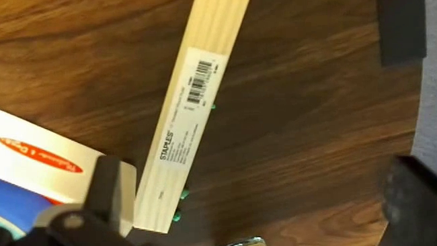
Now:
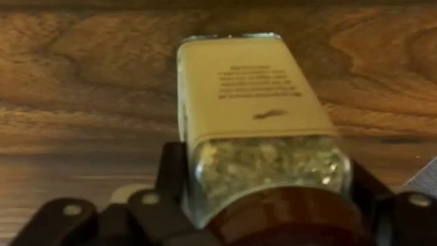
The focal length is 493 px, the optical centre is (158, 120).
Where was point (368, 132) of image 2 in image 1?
out of view
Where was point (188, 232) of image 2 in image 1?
on the gripper
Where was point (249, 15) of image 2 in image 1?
[236, 235]
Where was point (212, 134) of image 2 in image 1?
out of view
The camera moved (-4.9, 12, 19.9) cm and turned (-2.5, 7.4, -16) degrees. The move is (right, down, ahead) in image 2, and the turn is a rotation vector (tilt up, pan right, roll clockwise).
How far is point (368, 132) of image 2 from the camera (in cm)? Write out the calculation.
Same point in image 1: out of view, so can't triangulate
Depth ≈ 22.1 cm
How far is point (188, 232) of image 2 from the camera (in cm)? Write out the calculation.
Same point in image 1: it moves with the camera, so can't triangulate
Depth ≈ 10.4 cm
